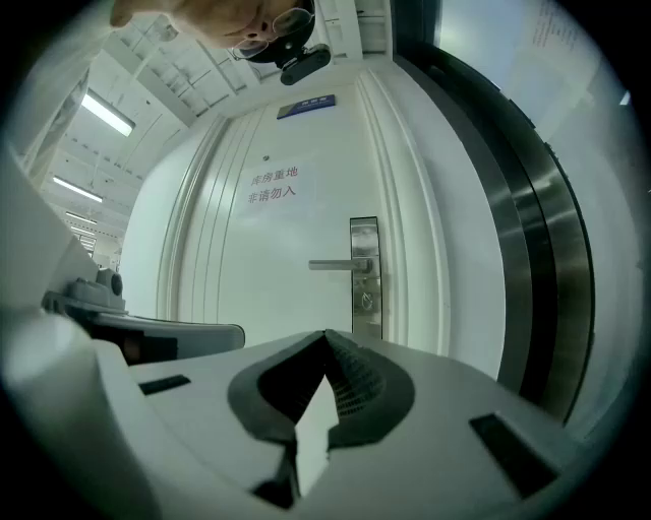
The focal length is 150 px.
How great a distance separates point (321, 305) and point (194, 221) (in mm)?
664

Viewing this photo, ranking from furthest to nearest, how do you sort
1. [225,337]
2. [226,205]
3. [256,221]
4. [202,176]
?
[202,176] > [226,205] > [256,221] > [225,337]

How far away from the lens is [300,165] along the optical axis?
0.467m

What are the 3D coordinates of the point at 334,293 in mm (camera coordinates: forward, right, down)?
(363, 18, 82)

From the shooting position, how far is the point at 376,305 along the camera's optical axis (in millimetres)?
323

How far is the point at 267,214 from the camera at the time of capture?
454mm

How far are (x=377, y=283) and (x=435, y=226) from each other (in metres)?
0.177

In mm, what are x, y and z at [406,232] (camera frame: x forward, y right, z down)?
(313, 175, -59)

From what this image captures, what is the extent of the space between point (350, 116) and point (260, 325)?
0.807 m

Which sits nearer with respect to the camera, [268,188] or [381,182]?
[381,182]

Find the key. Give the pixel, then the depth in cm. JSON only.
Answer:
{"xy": [366, 301], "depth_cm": 33.0}

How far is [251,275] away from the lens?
42.5 centimetres

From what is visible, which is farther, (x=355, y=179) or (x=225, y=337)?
(x=355, y=179)

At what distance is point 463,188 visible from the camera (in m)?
0.301

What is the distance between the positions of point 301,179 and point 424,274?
43.4 cm

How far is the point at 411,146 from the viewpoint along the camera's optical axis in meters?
0.332

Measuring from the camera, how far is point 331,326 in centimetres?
34.7

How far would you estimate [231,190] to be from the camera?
525 mm
